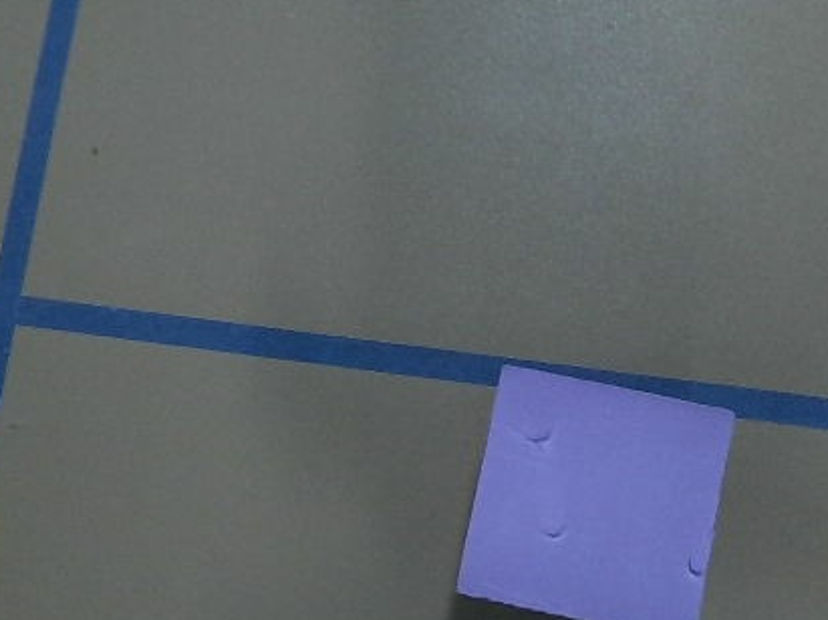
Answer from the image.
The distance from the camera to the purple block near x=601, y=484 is 23.6 cm.
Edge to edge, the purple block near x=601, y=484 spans 6.0 cm.
